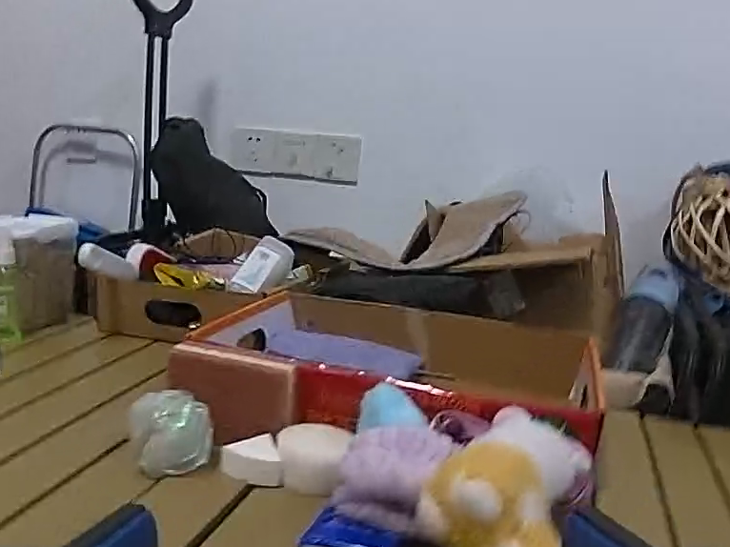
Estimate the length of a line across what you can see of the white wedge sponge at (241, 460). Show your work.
Real span ≈ 4.5 cm
Edges: (218, 460), (281, 460)
Apparent span = 281 − 218 = 63 px
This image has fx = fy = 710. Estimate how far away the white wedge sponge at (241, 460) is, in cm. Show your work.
Depth = focal length × real span / apparent span = 710 × 4.5 / 63 = 50.7 cm
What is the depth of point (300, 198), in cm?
131.7
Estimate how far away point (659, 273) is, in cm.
85.4
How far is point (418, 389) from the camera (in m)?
0.50
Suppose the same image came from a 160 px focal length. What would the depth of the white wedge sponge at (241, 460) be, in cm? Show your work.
Depth = focal length × real span / apparent span = 160 × 4.5 / 63 = 11.4 cm
